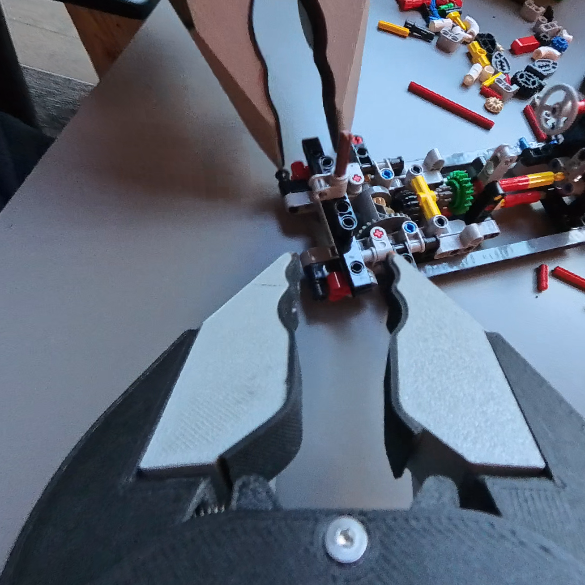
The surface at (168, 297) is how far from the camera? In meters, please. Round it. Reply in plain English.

0.17 meters from the camera.

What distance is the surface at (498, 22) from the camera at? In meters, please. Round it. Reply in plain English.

Around 0.28 meters.

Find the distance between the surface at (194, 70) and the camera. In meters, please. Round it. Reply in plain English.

Roughly 0.23 meters from the viewpoint.

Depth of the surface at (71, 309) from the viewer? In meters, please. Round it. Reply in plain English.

It's about 0.17 meters away.

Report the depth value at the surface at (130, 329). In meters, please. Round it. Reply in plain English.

That's 0.17 meters.

